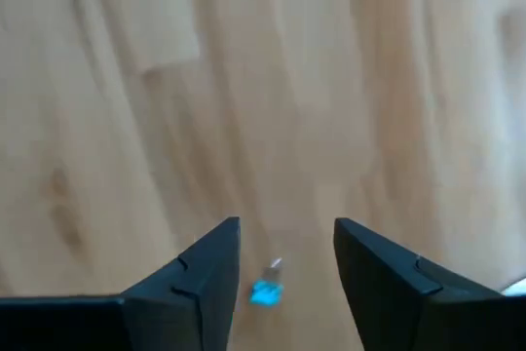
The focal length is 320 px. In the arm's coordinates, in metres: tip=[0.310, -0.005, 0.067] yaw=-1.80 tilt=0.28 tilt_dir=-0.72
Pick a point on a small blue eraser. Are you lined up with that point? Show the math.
Small blue eraser: at (266, 291)
Spot straight below the gripper: (262, 191)
Offset right in the picture ≈ 0.003 m
Offset up in the picture ≈ -0.063 m
Picture right, in the arm's axes = (cos(yaw), sin(yaw)) = (cos(-1.80), sin(-1.80)) = (-0.227, -0.974)
Picture up, in the arm's axes = (-sin(yaw), cos(yaw)) = (0.974, -0.227)
Move = offset right × picture right + offset up × picture up = 0.003 × (-0.227, -0.974) + (-0.063) × (0.974, -0.227) = (-0.062, 0.011) m
Goal = tip + move = (0.310, -0.005) + (-0.062, 0.011) = (0.248, 0.006) m
Length of the move = √((-0.062)² + 0.011²) = 0.063 m
Lined up (within 0.02 m)? 0.063 ≥ 0.02, so no
